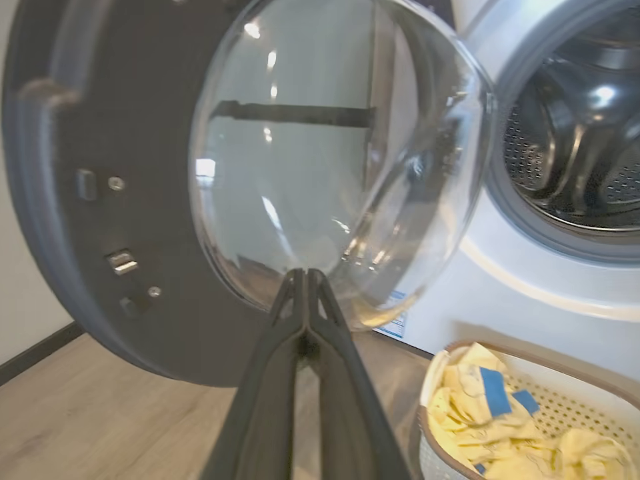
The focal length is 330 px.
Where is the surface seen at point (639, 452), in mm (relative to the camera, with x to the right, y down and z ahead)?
(429, 286, 428)

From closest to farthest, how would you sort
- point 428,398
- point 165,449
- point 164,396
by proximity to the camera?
1. point 428,398
2. point 165,449
3. point 164,396

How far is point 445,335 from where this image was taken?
0.649 m

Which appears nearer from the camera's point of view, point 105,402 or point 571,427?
point 571,427

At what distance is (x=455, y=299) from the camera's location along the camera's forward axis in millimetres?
595

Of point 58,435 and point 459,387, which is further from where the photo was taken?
point 58,435

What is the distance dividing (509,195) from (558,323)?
8.58 inches

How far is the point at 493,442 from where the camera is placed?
489 mm

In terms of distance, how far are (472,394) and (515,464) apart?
114mm

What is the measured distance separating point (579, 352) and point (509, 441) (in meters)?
0.175

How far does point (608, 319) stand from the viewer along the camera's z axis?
0.467 meters

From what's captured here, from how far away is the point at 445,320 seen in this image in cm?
62.7

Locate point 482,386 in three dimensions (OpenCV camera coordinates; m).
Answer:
(0.241, 0.218, 0.494)

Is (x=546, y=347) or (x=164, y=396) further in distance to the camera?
(x=164, y=396)

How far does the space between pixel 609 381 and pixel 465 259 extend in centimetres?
28.7

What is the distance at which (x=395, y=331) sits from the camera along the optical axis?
0.725 metres

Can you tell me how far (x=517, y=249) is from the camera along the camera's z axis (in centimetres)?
50.7

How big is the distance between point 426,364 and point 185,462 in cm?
49.1

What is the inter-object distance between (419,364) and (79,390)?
2.429 feet

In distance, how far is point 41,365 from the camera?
747 millimetres

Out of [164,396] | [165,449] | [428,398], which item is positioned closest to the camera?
[428,398]

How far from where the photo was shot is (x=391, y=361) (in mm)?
708

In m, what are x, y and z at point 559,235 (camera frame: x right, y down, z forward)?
(0.339, -0.007, 0.468)
